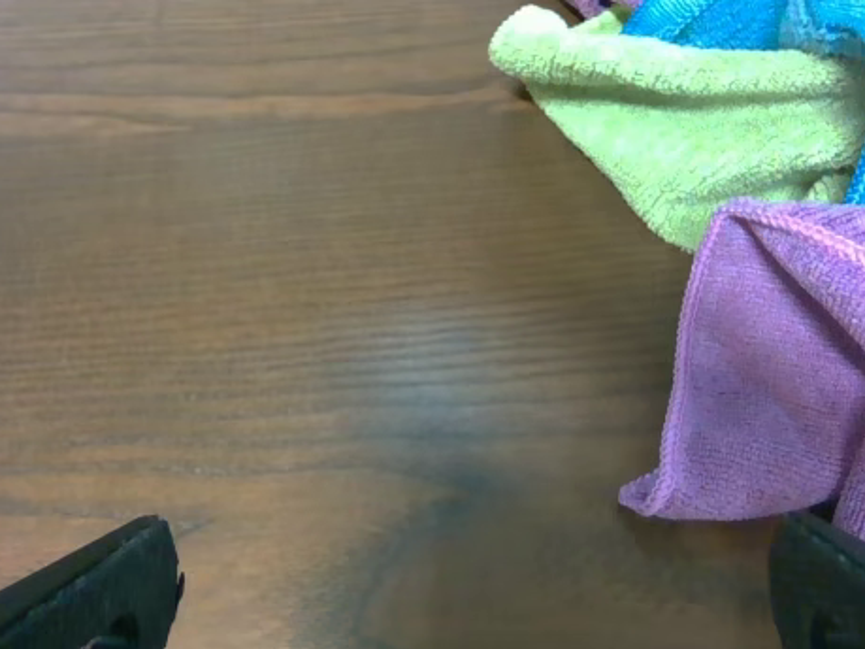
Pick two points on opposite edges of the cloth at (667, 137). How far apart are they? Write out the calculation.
Actual size: about 6.4 cm
Edges: (648, 223), (687, 48)
Size in the image = sqrt((687 - 648)^2 + (223 - 48)^2) = 179 px
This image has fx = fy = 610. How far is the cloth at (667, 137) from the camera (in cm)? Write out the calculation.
Depth = focal length * actual size / size in the image = 610 * 6.4 / 179 = 21.8 cm
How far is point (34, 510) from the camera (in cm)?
19.1
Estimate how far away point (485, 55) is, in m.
0.308
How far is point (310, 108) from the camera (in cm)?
28.7
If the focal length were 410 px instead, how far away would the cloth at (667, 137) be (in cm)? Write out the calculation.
Depth = focal length * actual size / size in the image = 410 * 6.4 / 179 = 14.7 cm
